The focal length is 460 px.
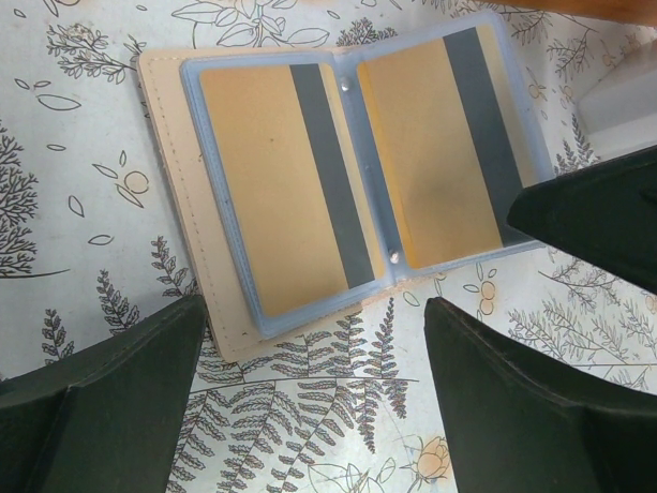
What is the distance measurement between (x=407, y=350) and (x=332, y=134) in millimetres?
94

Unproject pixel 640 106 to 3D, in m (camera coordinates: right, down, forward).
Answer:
(0.168, -0.076, 0.249)

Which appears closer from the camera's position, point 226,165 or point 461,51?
point 226,165

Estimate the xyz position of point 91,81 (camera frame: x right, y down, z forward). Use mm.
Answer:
(-74, -52, 143)

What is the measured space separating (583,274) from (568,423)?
228mm

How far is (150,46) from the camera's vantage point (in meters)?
0.154

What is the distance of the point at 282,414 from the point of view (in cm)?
16.3

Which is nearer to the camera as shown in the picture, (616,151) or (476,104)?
(476,104)

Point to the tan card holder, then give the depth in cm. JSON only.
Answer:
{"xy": [172, 149], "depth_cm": 14.7}

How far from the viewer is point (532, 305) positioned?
0.238m

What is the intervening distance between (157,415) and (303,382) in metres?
0.070

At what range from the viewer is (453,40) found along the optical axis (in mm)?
178

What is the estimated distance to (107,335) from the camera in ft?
0.451

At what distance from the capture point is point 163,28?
0.156 meters

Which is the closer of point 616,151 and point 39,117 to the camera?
point 39,117

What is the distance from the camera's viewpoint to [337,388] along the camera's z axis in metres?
0.175

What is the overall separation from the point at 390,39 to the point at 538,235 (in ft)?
0.335

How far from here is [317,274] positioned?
0.165m
